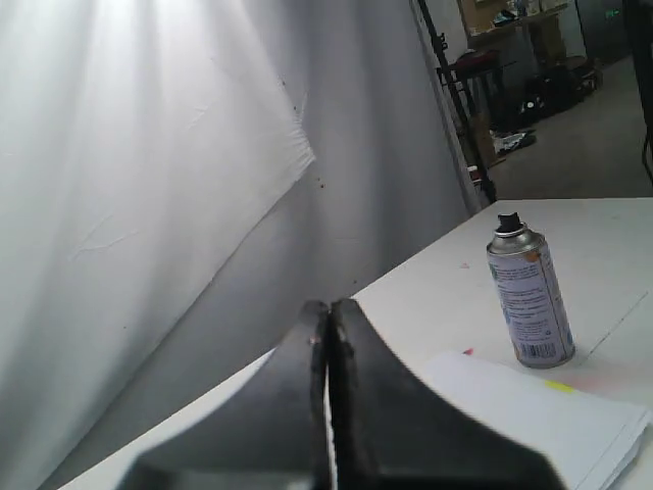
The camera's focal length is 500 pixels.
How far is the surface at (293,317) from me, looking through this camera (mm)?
about 1101 mm
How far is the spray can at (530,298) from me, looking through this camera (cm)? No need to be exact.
about 50 cm
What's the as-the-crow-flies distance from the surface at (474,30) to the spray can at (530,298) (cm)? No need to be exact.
about 456 cm
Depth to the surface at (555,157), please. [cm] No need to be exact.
about 379 cm
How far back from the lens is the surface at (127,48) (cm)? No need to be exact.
about 84 cm
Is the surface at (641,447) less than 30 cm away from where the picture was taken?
no
